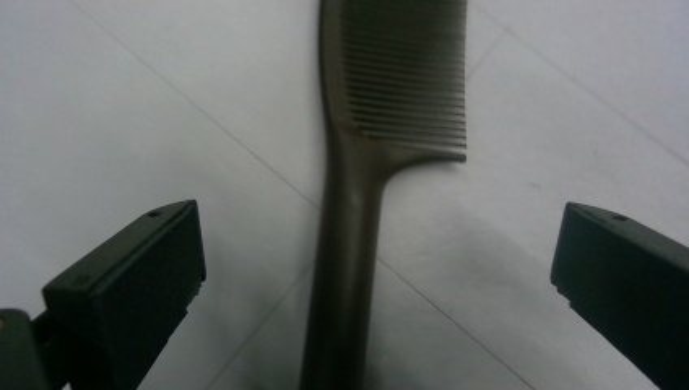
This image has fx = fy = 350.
Input: Compute the norm of the vector from the point at (298, 116) to the point at (272, 340). Report lengths in meters. Format: JSON
Output: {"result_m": 0.078}
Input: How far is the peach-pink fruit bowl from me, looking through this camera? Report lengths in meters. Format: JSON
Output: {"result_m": null}
Input: Can you see a comb? Format: JSON
Output: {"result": true}
Input: Depth estimate for the point at (475, 65), please. Report lengths in meters. Format: JSON
Output: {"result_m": 0.127}
